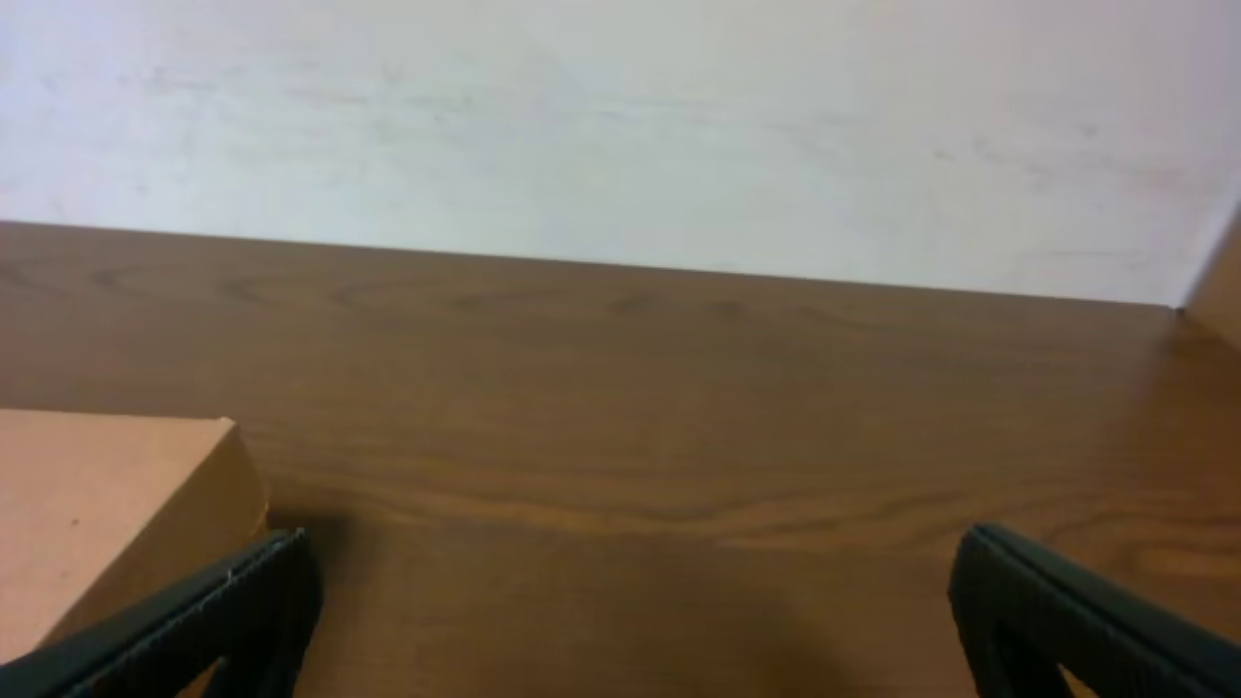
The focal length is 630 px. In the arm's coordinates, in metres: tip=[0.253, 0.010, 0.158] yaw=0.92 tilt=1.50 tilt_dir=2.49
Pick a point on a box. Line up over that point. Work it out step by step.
Box: pixel (130, 491)
Spot straight below the gripper: below the image
Gap right in the image ≈ -0.143 m
Gap up in the image ≈ 0.076 m
Image right, in the arm's axes = (cos(yaw), sin(yaw)) = (cos(0.92), sin(0.92)) = (0.606, 0.796)
Image up, in the arm's axes = (-sin(yaw), cos(yaw)) = (-0.796, 0.606)
Move = gap right × image right + gap up × image up = -0.143 × (0.606, 0.796) + 0.076 × (-0.796, 0.606) = (-0.147, -0.068) m
Target = tip + move = (0.253, 0.010) + (-0.147, -0.068) = (0.106, -0.058) m
Distance to move = √((-0.147)² + (-0.068)²) = 0.162 m
Lined up before the move (within 0.02 m)? 0.162 ≥ 0.02, so no
